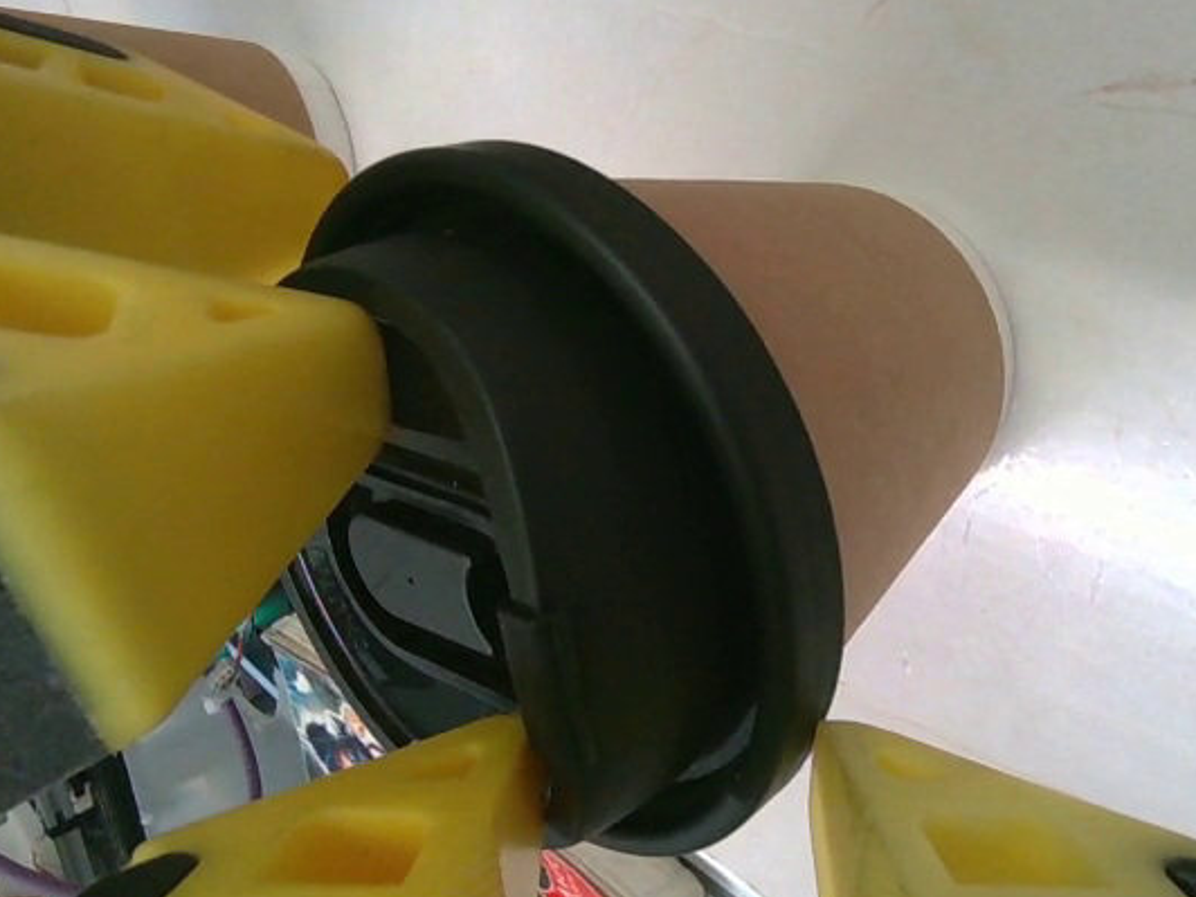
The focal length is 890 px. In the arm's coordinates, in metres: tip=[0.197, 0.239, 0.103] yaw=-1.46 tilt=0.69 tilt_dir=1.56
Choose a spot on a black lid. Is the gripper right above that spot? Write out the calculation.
Black lid: pixel (587, 533)
Going straight down, the gripper lands at: (682, 761)
Offset right in the picture ≈ -0.002 m
Offset up in the picture ≈ 0.030 m
Picture right, in the arm's axes = (cos(yaw), sin(yaw)) = (cos(-1.46), sin(-1.46)) = (0.111, -0.994)
Picture up, in the arm's axes = (-sin(yaw), cos(yaw)) = (0.994, 0.111)
Move = offset right × picture right + offset up × picture up = -0.002 × (0.111, -0.994) + 0.030 × (0.994, 0.111) = (0.030, 0.005) m
Target = tip + move = (0.197, 0.239) + (0.030, 0.005) = (0.227, 0.244) m
Length of the move = √(0.030² + 0.005²) = 0.030 m
Lined up (within 0.02 m)? 0.030 ≥ 0.02, so no
